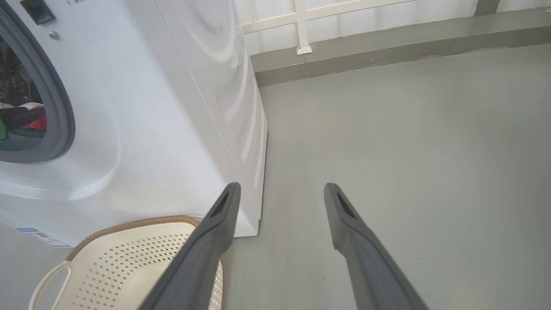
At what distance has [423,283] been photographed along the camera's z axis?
0.322 metres

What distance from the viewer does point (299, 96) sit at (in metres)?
0.761

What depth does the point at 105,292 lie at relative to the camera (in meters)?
0.382

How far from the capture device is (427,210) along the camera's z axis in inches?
15.66

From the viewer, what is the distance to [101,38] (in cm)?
17.0

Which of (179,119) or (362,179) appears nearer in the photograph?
(179,119)

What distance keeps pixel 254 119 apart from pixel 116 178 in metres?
0.296

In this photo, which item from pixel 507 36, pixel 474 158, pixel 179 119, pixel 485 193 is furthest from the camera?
pixel 507 36

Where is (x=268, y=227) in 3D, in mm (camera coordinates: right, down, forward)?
(-13, 156, 451)

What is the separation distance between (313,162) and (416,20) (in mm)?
813

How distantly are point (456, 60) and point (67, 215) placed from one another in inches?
45.04

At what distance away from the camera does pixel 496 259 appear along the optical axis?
0.316 metres

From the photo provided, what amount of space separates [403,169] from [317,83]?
0.460 metres

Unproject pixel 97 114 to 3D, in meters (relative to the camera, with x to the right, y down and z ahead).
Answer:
(-0.207, -0.047, 0.241)

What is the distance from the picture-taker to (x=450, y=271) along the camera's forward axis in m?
0.323

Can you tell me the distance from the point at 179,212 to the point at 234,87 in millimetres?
243

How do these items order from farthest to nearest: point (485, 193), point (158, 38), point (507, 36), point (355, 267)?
point (507, 36) → point (485, 193) → point (158, 38) → point (355, 267)

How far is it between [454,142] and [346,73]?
0.438 metres

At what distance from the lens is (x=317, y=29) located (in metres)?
0.882

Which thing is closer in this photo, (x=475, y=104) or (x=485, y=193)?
(x=485, y=193)

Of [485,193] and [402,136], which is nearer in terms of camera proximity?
[485,193]

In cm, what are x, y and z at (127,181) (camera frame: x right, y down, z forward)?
(-21.5, 4.0, 30.6)

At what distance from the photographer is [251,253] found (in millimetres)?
420
